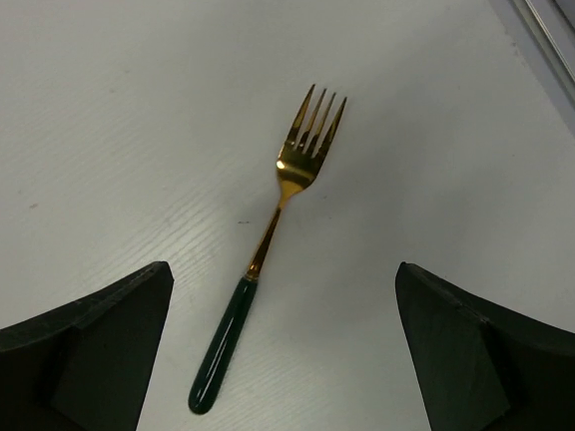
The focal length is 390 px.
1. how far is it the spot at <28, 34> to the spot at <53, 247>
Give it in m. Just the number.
0.120
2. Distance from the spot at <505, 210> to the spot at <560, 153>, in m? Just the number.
0.044
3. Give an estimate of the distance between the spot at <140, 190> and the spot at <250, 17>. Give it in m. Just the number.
0.113
